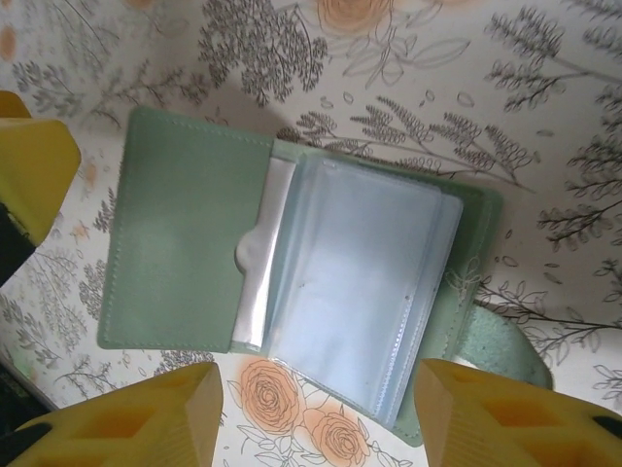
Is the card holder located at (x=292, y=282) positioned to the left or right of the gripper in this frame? left
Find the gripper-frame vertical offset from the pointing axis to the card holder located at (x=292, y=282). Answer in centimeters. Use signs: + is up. -2.6
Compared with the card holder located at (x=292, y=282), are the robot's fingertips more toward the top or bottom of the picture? bottom
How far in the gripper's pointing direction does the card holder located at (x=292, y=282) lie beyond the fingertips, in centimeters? 8.5
